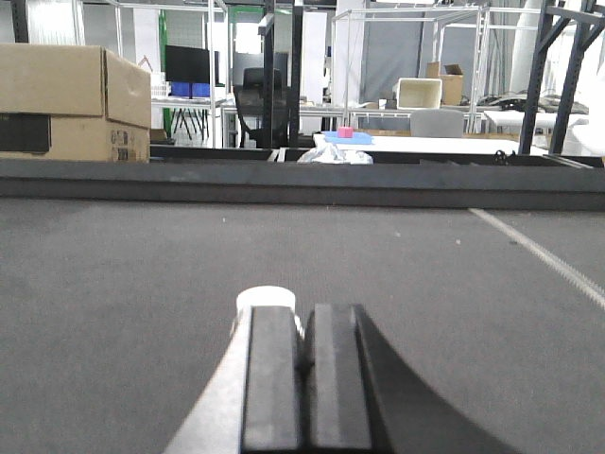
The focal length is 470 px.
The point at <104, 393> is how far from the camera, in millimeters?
375 mm
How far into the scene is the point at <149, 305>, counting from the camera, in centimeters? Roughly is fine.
52 cm
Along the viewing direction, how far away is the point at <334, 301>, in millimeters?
543 mm
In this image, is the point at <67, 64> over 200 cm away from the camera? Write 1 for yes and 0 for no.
0
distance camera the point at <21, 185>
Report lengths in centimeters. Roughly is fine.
94 cm
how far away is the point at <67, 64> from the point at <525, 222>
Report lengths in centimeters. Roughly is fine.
91 cm
